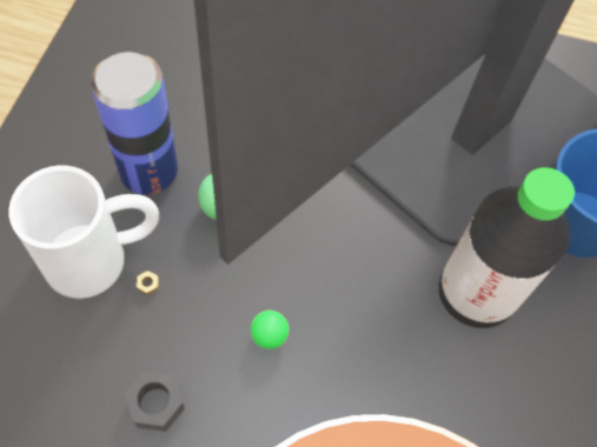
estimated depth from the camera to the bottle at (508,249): 50 cm
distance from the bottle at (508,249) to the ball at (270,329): 18 cm
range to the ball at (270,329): 56 cm
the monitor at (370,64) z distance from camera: 43 cm
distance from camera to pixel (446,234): 63 cm
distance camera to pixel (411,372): 58 cm
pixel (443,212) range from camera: 64 cm
